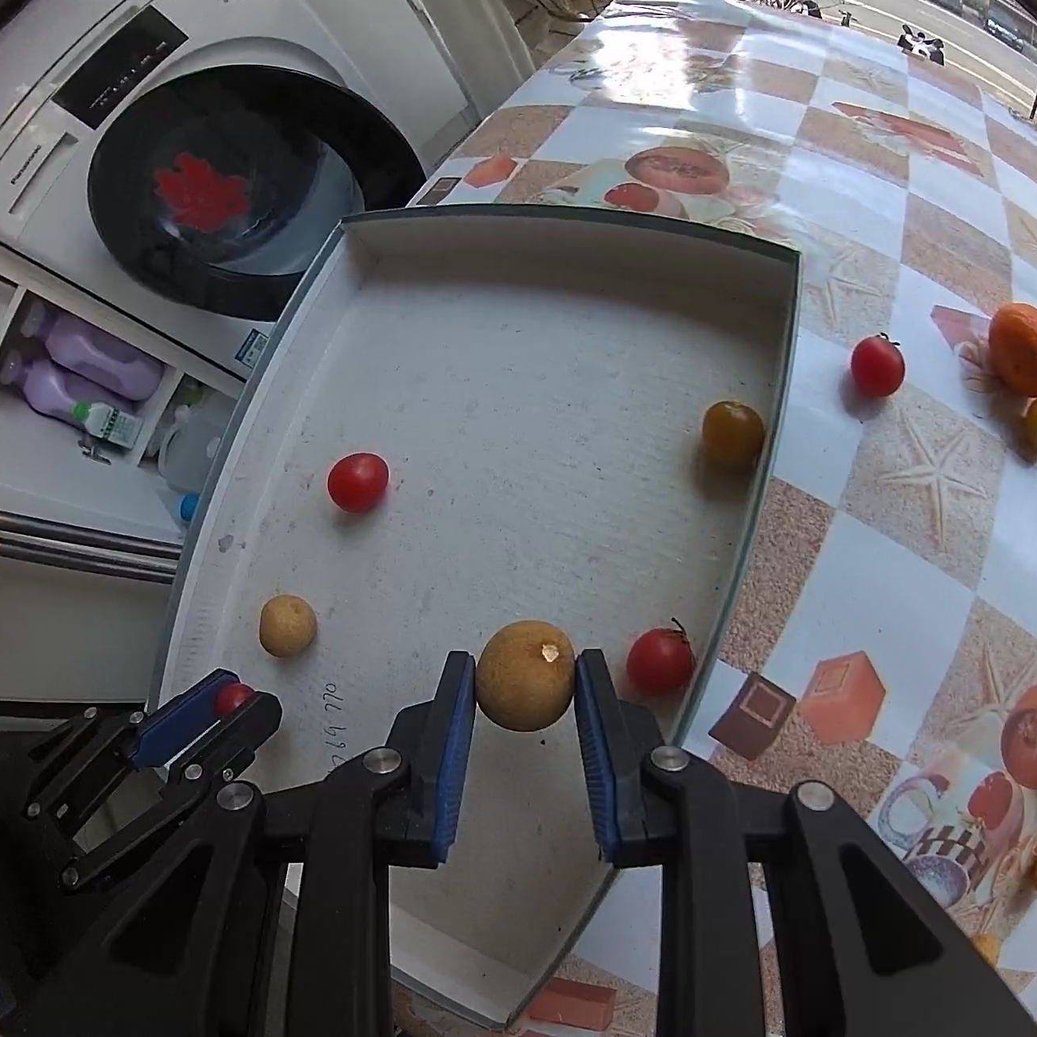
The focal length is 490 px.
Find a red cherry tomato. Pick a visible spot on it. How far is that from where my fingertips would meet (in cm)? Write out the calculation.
Where the fingertips would meet: at (526, 679), depth ≈ 12.9 cm
Red cherry tomato: at (358, 479), depth ≈ 17.4 cm
Forward = object depth - fingertip depth = 17.4 - 12.9 = 4.5 cm
Right of the fingertips ≈ -6.1 cm
Down from the fingertips ≈ -6.0 cm
Distance = sqrt(forward^2 + right^2 + down^2) = sqrt(4.5^2 + (-6.1)^2 + (-6.0)^2) = 9.7 cm
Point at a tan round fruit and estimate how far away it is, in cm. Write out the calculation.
Pixel: (527, 660)
Edge pixels: (525, 620), (525, 731)
Size in the image = 731 - 620 = 111 px
True size ≈ 2.6 cm
Depth = focal length * true size / size in the image = 490 * 2.6 / 111 = 11.5 cm
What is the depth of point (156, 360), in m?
0.644
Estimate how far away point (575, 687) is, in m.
0.111
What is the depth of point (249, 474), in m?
0.205
